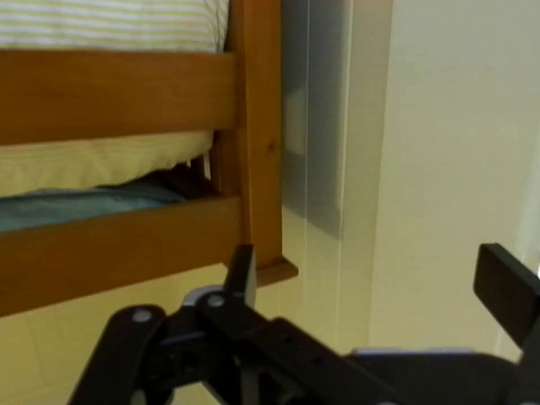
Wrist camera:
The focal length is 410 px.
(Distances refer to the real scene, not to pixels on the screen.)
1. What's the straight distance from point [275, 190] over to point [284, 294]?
0.285 m
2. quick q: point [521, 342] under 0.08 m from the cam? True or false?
false
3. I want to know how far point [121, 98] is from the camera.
0.368 m
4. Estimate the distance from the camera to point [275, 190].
0.447 m
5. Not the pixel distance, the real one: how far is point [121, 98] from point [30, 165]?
0.108 m
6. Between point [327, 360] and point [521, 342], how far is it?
0.080 m
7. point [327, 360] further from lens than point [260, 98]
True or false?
false
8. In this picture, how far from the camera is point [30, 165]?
0.390 m
